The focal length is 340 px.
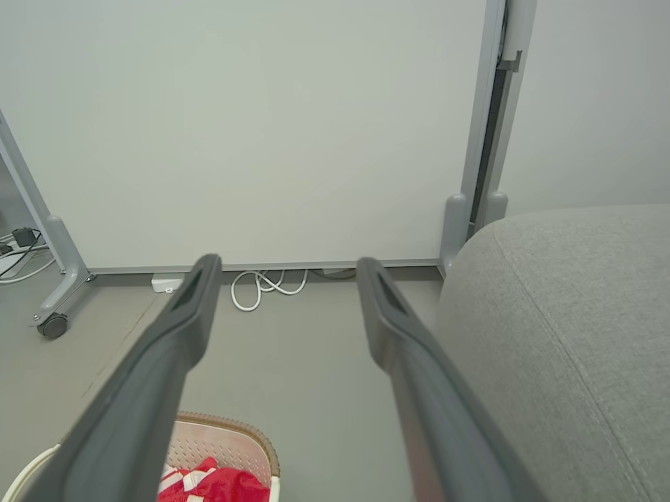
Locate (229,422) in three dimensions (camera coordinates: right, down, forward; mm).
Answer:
(-131, 214, 412)

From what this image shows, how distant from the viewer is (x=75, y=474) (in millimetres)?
47

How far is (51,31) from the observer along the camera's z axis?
1.812ft

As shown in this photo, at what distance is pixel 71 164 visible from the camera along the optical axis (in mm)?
695

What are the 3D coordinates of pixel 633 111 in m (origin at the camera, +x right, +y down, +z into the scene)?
(0.534, -0.251, 0.648)

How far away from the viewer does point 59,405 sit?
1.968 feet

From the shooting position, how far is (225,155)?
689mm

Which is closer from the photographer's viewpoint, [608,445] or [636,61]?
[608,445]

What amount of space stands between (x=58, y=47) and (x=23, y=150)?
26.9 cm

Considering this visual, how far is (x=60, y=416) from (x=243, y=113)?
68.6 centimetres

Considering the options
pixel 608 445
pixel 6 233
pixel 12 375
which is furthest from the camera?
pixel 6 233

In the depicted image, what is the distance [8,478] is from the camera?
0.48 metres

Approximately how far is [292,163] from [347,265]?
0.939 feet

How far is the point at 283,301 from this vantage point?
2.754 ft

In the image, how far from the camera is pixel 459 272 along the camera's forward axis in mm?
461

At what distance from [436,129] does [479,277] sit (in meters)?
0.37

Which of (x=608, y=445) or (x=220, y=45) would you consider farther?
(x=220, y=45)

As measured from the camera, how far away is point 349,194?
0.74 metres

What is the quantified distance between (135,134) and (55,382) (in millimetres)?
555

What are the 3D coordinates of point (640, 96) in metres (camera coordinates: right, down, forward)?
(0.536, -0.272, 0.633)

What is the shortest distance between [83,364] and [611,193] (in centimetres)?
117.2

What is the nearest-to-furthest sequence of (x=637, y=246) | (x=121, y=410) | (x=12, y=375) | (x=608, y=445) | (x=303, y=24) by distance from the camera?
(x=121, y=410) → (x=608, y=445) → (x=637, y=246) → (x=303, y=24) → (x=12, y=375)
